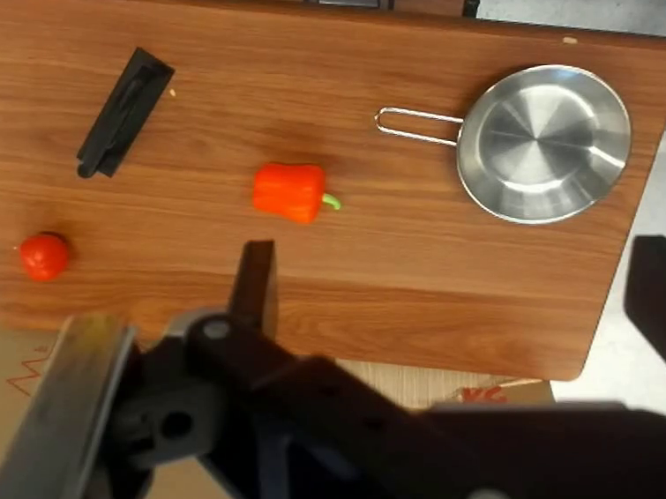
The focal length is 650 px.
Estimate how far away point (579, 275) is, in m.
0.591
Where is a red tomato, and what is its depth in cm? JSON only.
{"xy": [42, 250], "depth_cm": 57.9}
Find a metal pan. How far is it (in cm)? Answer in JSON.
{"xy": [544, 136], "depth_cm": 52.8}
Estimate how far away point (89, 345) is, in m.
0.107
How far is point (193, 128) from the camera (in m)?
0.548
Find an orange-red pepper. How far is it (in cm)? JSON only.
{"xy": [289, 195], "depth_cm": 52.8}
